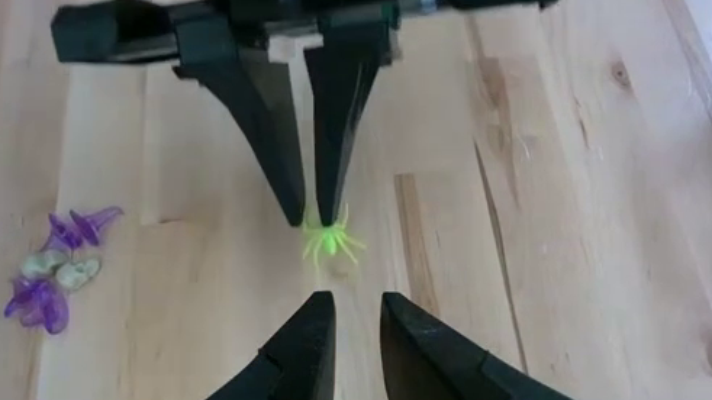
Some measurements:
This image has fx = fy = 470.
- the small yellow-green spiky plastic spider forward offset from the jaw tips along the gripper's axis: 11.9cm.
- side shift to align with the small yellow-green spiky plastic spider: 0.7cm to the left.
